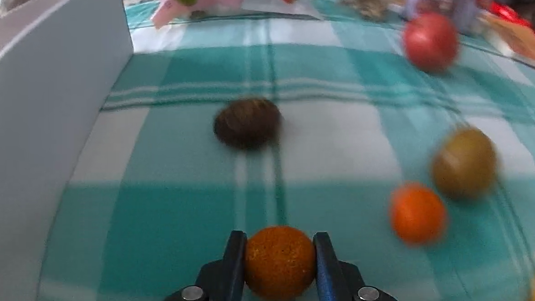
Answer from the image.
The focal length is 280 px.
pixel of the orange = (279,264)
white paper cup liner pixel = no white paper cup liner in view
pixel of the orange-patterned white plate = no orange-patterned white plate in this image
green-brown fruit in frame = yes
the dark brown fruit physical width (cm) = 4.3
